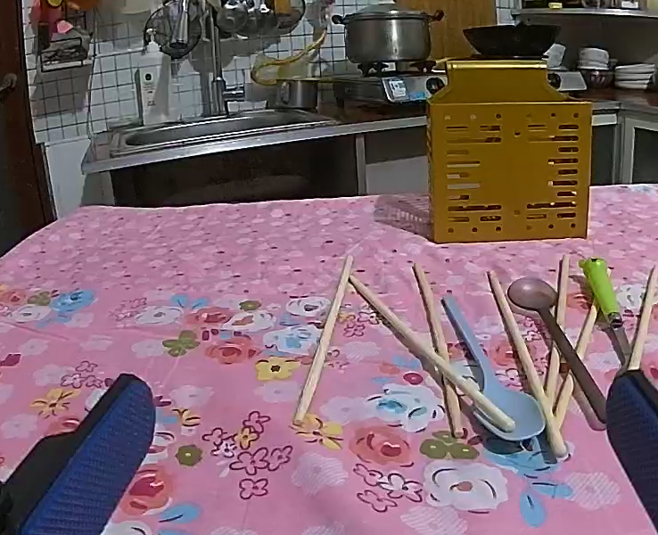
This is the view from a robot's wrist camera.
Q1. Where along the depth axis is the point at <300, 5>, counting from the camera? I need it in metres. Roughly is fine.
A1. 1.61 metres

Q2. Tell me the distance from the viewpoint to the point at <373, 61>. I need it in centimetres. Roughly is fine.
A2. 146 centimetres

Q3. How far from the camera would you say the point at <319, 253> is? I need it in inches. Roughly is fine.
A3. 20 inches

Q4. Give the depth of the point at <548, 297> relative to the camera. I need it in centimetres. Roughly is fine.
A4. 37 centimetres

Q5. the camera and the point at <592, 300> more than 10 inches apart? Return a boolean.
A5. true

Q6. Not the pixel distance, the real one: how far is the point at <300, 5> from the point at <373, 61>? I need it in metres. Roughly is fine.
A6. 0.37 metres

